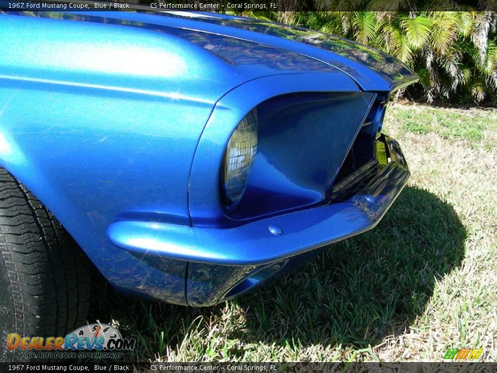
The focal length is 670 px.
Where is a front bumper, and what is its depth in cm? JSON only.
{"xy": [267, 232], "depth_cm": 121.8}
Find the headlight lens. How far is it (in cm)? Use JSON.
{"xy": [240, 157], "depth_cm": 121.6}
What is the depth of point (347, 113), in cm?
139.1
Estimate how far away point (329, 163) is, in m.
1.40
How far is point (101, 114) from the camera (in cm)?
117.0
